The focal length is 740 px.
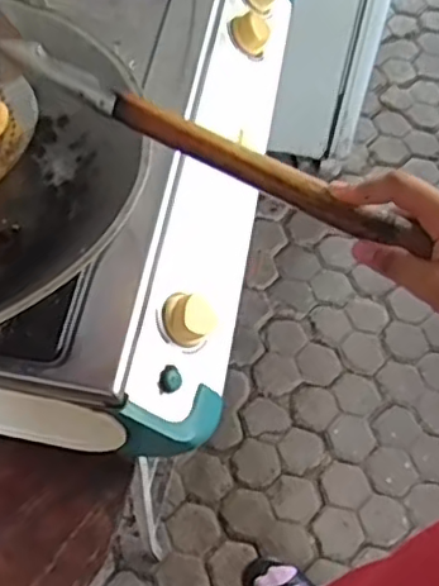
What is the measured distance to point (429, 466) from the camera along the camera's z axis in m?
1.49

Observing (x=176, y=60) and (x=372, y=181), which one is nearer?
(x=372, y=181)

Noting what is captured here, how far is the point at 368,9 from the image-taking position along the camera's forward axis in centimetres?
145.0

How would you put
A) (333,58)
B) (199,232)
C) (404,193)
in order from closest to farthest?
(404,193) < (199,232) < (333,58)

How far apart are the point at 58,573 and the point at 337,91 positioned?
1.25 meters

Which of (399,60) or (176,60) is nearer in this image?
(176,60)

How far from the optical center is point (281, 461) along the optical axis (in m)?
1.48

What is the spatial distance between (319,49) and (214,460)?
2.904 feet

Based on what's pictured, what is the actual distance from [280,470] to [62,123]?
99.5cm

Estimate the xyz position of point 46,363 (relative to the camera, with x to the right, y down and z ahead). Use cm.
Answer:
(-14.5, 5.9, 60.9)

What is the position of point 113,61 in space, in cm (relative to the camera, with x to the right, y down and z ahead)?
(-8.8, -19.2, 61.2)

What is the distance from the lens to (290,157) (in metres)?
1.79

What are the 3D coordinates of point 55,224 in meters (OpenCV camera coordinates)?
(-0.134, -0.056, 0.598)

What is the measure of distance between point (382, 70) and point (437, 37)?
23.9 cm

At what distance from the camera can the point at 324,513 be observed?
1431 mm

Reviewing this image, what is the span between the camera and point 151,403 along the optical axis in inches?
25.75

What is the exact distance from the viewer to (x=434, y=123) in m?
1.98

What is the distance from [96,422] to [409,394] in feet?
3.54

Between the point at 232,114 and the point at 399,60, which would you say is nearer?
the point at 232,114

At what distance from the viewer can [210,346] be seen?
72.1 centimetres

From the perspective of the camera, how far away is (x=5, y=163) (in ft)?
1.63

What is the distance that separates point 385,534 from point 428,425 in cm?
25.1

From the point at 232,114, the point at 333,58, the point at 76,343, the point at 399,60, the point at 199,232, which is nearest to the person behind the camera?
the point at 76,343
